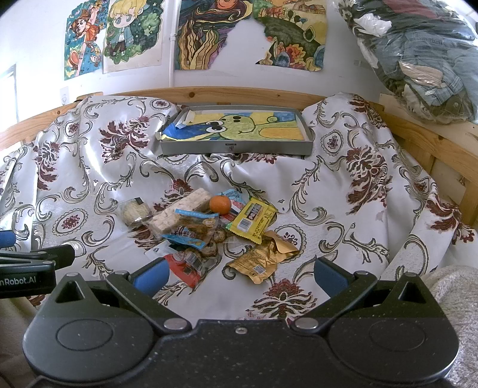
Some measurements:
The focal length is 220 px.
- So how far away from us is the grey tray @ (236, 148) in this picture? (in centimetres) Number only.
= 48.2
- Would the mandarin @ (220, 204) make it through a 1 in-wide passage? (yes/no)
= No
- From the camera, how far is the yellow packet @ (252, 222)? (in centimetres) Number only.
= 35.6
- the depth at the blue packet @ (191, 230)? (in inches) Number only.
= 12.3
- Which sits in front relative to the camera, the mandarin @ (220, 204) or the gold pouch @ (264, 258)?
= gold pouch
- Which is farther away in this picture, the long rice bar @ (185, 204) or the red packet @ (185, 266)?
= long rice bar
